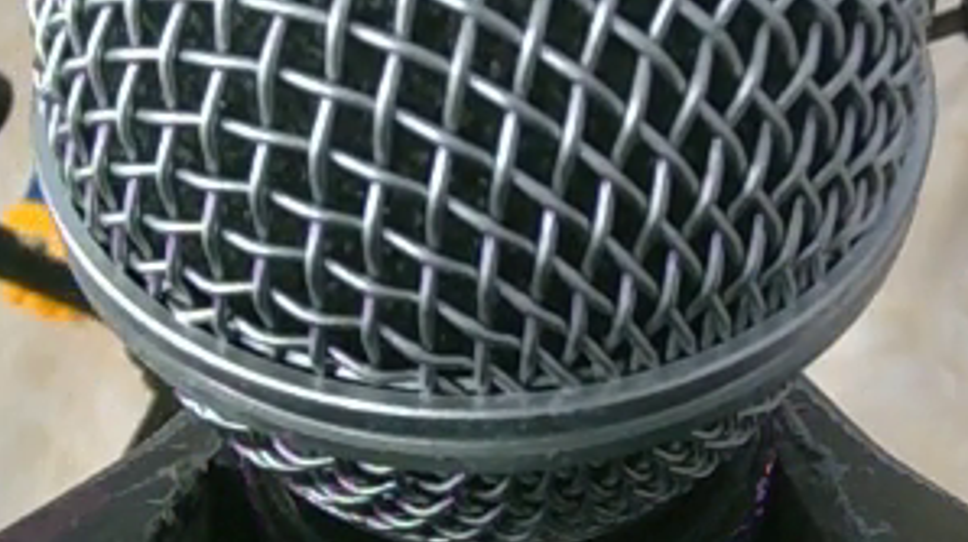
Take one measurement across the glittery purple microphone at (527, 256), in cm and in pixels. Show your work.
True size ~ 4.6 cm
Edge pixels: (69, 256), (891, 256)
Size in pixels = 891 - 69 = 822 px
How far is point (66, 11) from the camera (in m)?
0.076
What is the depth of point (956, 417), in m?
0.374
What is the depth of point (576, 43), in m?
0.069
